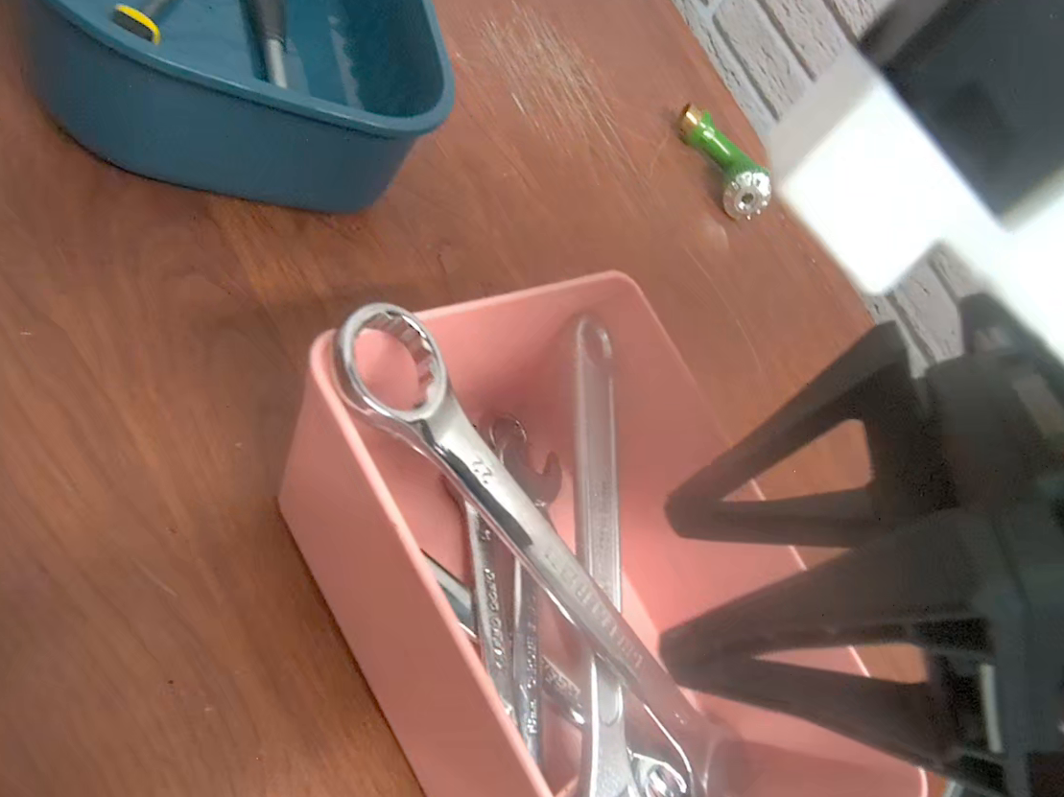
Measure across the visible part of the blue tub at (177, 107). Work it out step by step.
Physical size ≈ 15.7 cm
Edges: (27, 46), (443, 46)
Size in pixels = 443 - 27 = 416 px
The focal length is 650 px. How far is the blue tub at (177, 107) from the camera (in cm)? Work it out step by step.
Distance = focal length * physical size / size in pixels = 650 * 15.7 / 416 = 24.5 cm
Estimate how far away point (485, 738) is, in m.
0.175
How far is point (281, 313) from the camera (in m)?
0.268
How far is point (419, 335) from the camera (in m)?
0.196
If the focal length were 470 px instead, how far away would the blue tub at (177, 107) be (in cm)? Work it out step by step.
Distance = focal length * physical size / size in pixels = 470 * 15.7 / 416 = 17.7 cm
